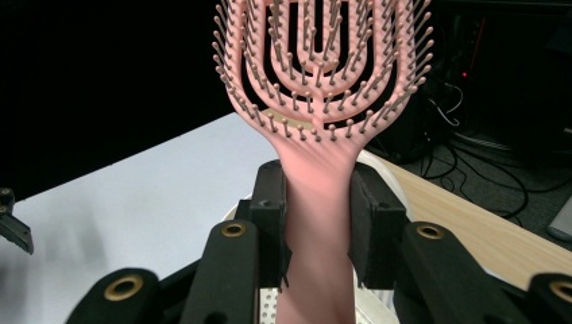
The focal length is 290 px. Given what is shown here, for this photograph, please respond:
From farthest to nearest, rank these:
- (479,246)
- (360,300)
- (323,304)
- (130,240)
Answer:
1. (130,240)
2. (479,246)
3. (360,300)
4. (323,304)

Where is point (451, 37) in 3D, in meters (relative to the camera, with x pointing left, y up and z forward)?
(-0.757, 0.570, 1.330)

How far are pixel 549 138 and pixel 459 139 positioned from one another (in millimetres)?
361

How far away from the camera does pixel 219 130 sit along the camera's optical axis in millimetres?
565

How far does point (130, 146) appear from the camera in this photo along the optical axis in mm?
625

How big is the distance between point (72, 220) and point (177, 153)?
182 millimetres

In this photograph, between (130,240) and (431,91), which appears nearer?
(130,240)

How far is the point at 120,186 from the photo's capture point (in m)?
0.455

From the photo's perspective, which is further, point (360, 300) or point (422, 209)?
point (422, 209)

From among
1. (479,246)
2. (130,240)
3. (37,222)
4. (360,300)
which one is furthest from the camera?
(37,222)

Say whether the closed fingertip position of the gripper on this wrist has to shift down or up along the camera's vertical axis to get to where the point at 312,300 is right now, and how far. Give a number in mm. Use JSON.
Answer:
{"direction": "down", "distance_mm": 32}

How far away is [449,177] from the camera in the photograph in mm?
1331

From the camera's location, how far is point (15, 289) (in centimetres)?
32.3

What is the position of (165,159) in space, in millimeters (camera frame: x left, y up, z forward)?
(206, 3, 502)

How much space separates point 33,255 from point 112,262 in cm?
11.1

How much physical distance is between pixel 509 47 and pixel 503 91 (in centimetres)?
20.0

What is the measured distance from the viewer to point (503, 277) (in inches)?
11.53

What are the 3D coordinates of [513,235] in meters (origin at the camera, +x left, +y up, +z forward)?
(-0.258, -0.083, 0.329)

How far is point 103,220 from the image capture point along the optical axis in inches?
15.64

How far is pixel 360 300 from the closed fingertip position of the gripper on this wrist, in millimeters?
195

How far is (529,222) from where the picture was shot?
3.608 ft

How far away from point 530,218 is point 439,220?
1073mm

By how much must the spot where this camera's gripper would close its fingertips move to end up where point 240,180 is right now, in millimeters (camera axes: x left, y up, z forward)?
(75, -21, 322)

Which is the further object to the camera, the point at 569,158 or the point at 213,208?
the point at 569,158

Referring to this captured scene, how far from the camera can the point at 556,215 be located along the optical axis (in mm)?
1099

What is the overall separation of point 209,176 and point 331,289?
1.279 feet

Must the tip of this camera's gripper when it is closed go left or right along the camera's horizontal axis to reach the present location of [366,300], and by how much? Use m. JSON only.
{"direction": "right", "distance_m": 0.061}
